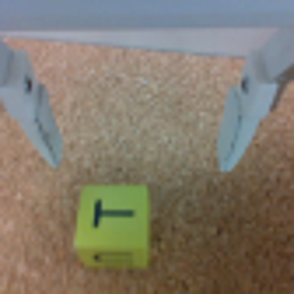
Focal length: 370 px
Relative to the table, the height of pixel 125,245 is 35 millimetres.
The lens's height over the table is 205 millimetres.
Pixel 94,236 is 35 millimetres above the table.
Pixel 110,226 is 35 millimetres above the table.
